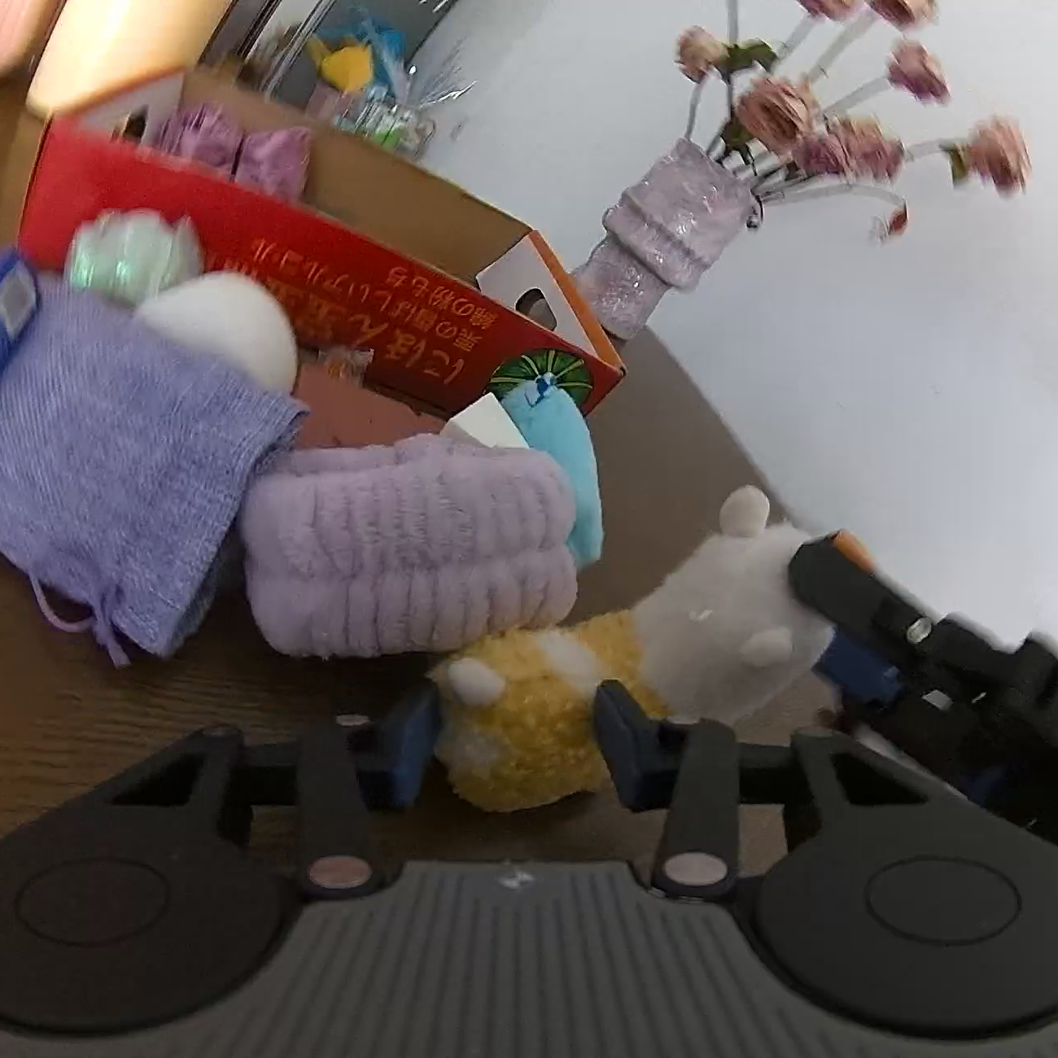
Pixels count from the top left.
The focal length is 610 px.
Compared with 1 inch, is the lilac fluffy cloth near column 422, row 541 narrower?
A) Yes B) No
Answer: B
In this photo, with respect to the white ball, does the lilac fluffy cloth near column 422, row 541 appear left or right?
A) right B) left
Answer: A
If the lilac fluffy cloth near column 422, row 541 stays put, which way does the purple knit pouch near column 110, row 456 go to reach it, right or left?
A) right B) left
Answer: A
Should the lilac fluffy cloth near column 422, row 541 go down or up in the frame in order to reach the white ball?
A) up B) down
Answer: A
